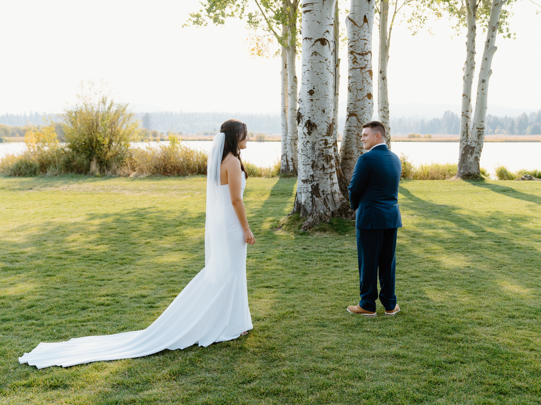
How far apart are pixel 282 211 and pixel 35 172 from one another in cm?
1698

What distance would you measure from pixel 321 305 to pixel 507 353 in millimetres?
2060

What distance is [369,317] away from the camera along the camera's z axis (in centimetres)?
447

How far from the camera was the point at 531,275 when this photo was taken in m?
5.76

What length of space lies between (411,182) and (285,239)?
11.3 meters

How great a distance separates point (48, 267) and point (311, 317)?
4686 millimetres

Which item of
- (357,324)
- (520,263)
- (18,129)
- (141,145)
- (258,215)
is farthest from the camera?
(18,129)

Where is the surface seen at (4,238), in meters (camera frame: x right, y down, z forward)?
(-5.76, 0.78, 8.56)

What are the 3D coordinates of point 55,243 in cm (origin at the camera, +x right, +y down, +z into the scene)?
(-447, 85, 816)

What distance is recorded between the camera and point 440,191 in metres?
14.7

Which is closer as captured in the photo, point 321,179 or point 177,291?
point 177,291

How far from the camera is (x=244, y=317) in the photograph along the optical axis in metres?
4.10

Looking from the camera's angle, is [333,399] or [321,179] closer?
[333,399]

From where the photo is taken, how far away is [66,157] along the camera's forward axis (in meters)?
21.7

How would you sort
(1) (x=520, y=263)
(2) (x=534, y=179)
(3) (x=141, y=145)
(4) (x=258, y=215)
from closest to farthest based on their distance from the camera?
1. (1) (x=520, y=263)
2. (4) (x=258, y=215)
3. (2) (x=534, y=179)
4. (3) (x=141, y=145)

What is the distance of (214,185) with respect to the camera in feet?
12.9

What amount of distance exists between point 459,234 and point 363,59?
4652 mm

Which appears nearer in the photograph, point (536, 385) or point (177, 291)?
point (536, 385)

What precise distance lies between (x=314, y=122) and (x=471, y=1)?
46.7 ft

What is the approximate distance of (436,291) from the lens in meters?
5.20

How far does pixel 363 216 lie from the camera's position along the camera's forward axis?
4301mm

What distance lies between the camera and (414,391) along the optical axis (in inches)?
118

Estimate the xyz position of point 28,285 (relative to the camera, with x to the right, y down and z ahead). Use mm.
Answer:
(-3494, 1203, 5702)
